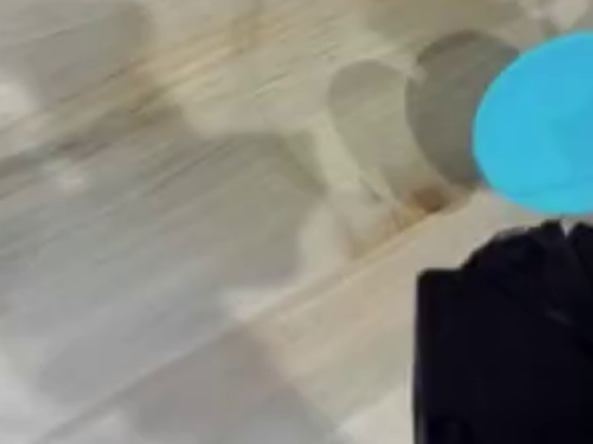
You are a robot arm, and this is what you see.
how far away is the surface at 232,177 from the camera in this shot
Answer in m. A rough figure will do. 0.42 metres, roughly.
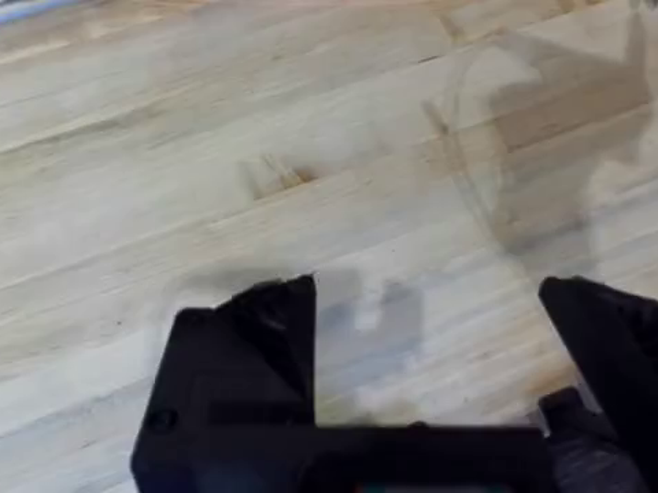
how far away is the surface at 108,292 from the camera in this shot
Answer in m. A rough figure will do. 0.52 metres, roughly.
